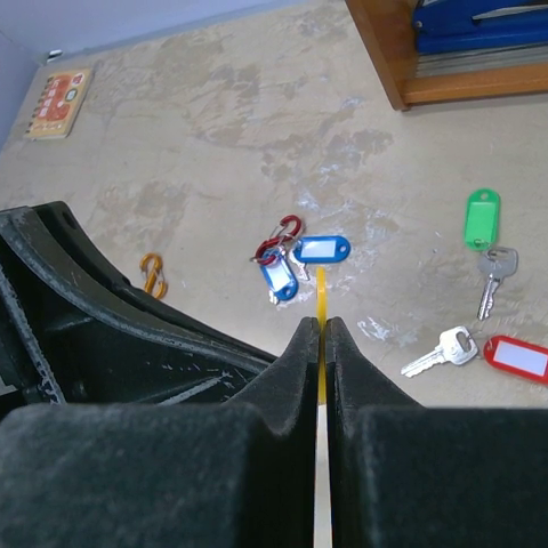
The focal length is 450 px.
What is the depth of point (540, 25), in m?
0.33
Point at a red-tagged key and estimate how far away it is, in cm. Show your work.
Position in the image: (515, 356)
Endpoints: (520, 376), (531, 344)
Size in pixels = sqrt((531 - 520)^2 + (376 - 344)^2) = 34 px
Physical size: about 2.1 cm
Depth = focal length * physical size / size in pixels = 450 * 2.1 / 34 = 27.8 cm
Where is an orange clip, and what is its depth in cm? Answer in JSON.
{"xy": [152, 263], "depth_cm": 44.2}
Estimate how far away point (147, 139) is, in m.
0.51
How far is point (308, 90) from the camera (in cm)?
43.2
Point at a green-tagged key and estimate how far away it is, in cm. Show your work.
Position in the image: (482, 211)
Endpoints: (465, 218), (497, 221)
Size in pixels = sqrt((497 - 465)^2 + (221 - 218)^2) = 32 px
Physical size: about 2.2 cm
Depth = focal length * physical size / size in pixels = 450 * 2.2 / 32 = 30.9 cm
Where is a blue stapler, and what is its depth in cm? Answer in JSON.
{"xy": [449, 25], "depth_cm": 35.3}
